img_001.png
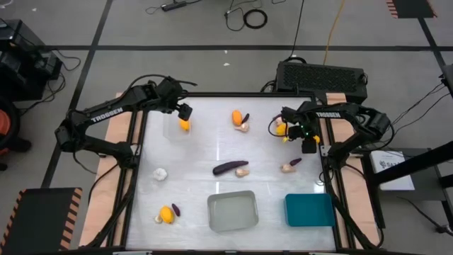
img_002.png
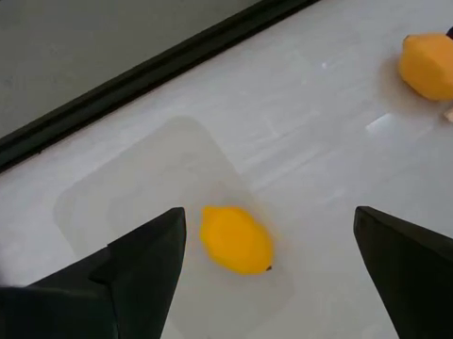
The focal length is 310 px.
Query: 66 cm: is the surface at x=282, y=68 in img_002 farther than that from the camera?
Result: No.
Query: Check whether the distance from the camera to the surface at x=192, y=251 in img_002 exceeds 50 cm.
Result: No.
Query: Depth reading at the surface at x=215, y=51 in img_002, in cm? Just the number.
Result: 31.4
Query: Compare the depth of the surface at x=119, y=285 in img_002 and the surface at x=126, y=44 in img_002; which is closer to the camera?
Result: surface at x=119, y=285 in img_002
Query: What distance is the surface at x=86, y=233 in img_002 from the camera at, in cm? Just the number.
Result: 28.4
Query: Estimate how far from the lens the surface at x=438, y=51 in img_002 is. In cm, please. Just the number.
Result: 27.1
